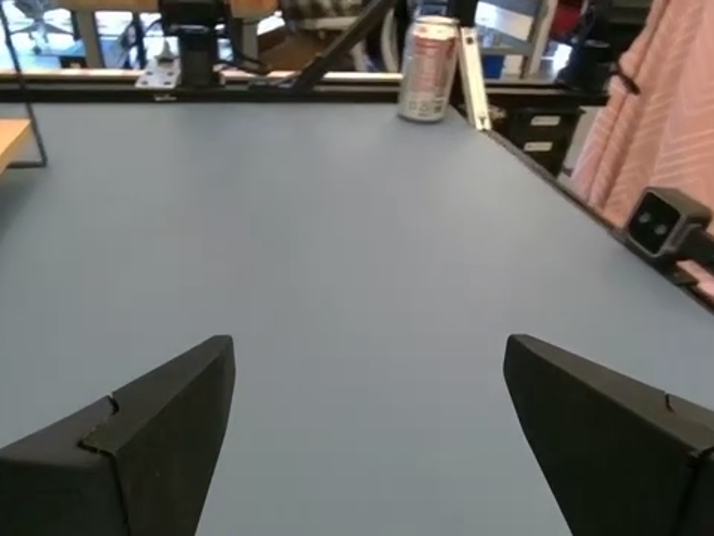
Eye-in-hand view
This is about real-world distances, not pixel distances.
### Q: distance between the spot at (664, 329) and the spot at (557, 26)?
409.0 centimetres

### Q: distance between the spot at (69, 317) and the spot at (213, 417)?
25.3 centimetres

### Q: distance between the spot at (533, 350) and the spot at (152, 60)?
79.2 centimetres

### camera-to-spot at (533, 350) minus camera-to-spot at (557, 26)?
-364.6 centimetres

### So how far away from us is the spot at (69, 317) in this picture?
28.9 centimetres

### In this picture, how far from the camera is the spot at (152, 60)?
72.2 centimetres

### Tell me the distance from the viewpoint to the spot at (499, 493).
22.4 centimetres

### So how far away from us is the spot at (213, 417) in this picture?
8.8 centimetres

